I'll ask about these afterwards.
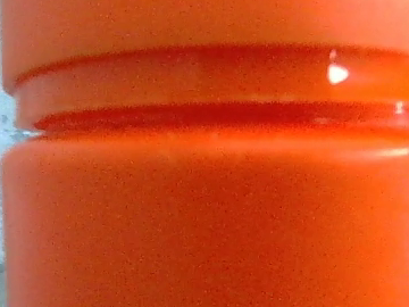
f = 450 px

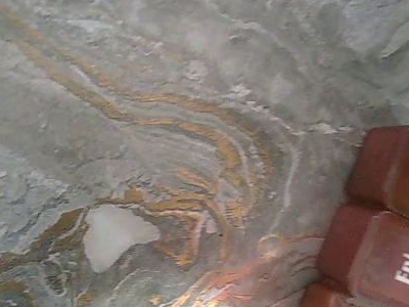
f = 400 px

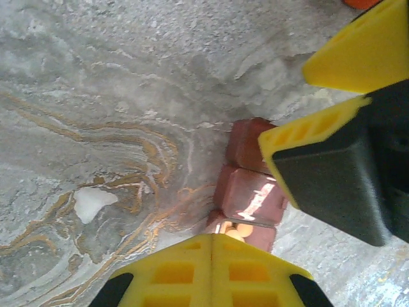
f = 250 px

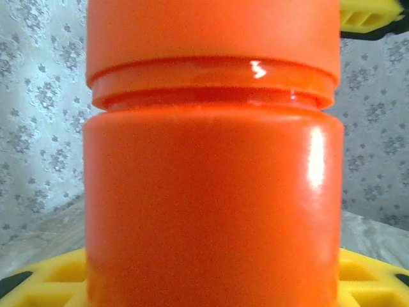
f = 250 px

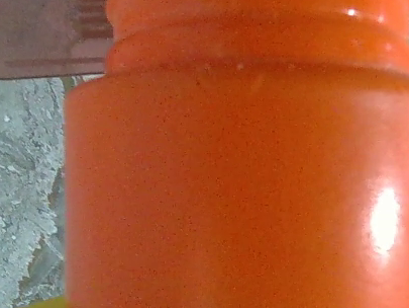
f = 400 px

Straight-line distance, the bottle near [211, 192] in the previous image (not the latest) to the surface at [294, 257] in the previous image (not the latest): 0.021 metres.
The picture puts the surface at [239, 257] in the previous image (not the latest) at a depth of 0.046 metres.
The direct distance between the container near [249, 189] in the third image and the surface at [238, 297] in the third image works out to 0.087 metres.
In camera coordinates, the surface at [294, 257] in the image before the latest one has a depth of 0.048 metres.
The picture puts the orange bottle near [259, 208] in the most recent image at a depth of 0.048 metres.
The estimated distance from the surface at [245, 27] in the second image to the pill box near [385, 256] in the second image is 0.082 metres.
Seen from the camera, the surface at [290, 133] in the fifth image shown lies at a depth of 0.047 metres.
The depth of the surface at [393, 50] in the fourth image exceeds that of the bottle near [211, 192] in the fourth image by 0.468 metres.
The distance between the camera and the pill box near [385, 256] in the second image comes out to 0.119 metres.
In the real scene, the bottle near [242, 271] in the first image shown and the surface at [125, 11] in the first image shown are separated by 0.029 metres, point to point.
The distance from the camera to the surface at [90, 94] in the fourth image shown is 0.527 metres.
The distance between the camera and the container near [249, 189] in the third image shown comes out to 0.139 metres.
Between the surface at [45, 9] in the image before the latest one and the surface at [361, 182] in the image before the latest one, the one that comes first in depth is the surface at [45, 9] in the image before the latest one.
